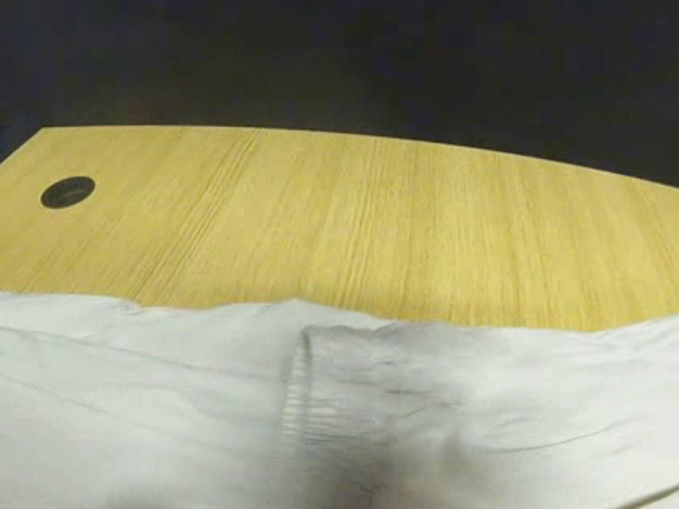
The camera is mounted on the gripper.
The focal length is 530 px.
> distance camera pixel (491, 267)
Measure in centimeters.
about 39.2 cm
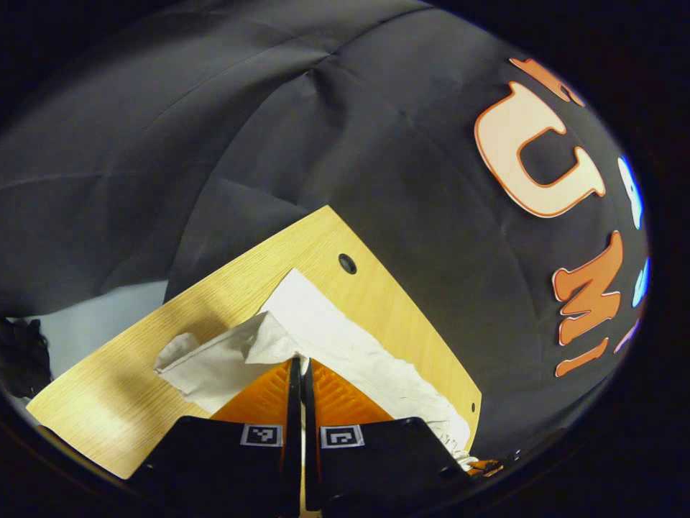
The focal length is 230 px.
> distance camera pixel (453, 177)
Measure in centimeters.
about 50.6 cm
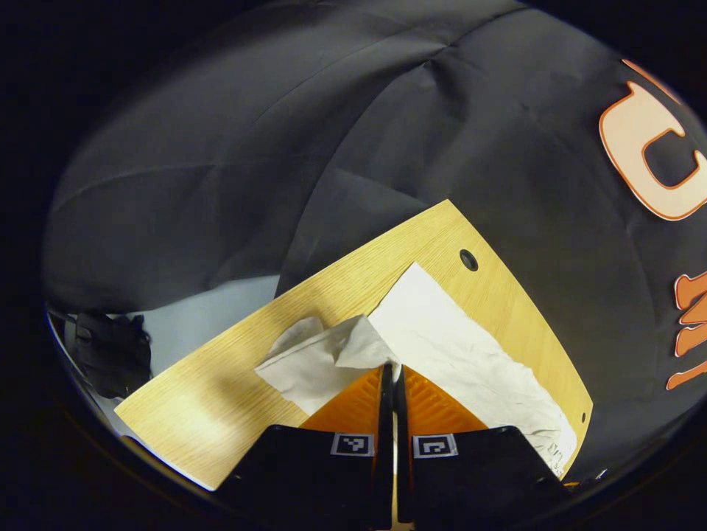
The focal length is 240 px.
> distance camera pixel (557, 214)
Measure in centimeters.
about 39.9 cm
